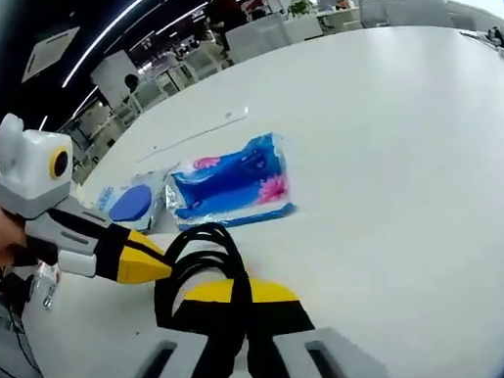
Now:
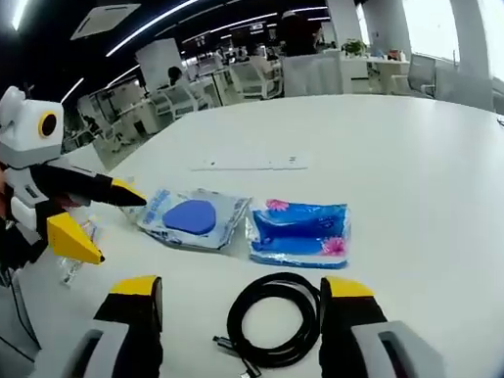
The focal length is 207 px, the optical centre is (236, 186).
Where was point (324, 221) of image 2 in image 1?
[249, 160]
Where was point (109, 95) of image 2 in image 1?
[77, 124]
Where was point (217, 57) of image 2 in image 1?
[171, 55]
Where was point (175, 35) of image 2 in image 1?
[123, 46]
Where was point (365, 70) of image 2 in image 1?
[318, 28]
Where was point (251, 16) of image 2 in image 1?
[193, 6]
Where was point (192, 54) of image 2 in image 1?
[146, 60]
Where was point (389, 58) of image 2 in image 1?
[338, 8]
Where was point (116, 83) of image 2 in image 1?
[81, 110]
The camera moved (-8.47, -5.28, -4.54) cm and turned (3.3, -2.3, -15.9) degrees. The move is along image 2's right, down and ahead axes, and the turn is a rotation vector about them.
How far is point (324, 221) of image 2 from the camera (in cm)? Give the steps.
Match in image 1: (249, 160)
Lens distortion: too large to triangulate
Depth: about 24.1 cm
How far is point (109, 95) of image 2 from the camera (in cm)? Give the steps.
Match in image 1: (77, 124)
Lens distortion: too large to triangulate
Depth: about 440.9 cm
